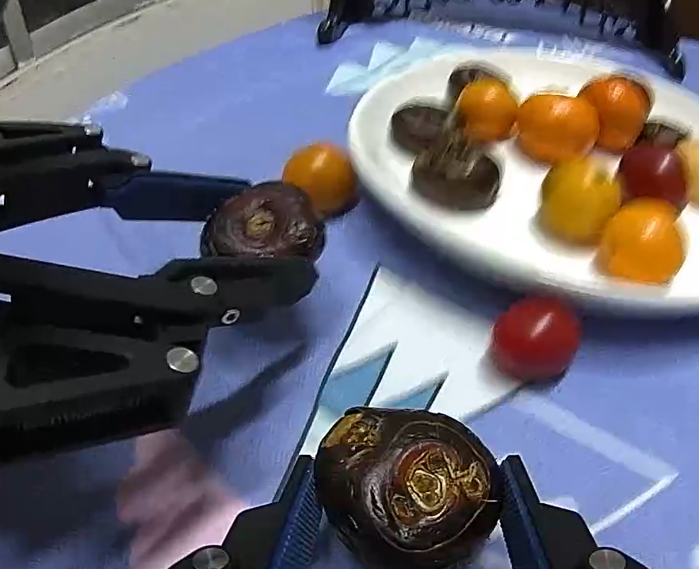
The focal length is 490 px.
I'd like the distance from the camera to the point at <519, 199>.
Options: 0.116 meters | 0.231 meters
0.231 meters
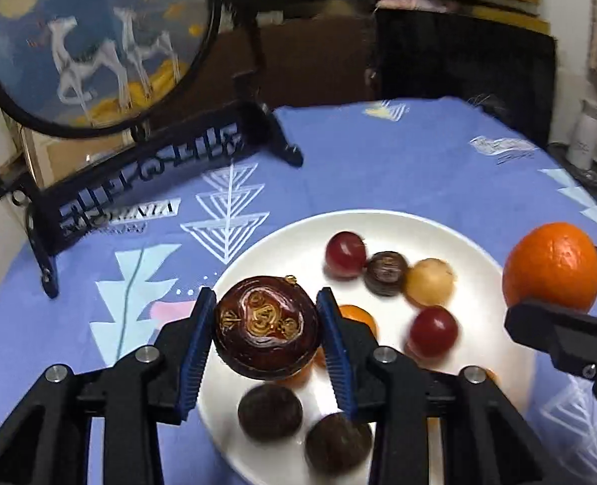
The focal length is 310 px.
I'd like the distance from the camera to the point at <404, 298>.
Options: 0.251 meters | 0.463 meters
0.251 meters
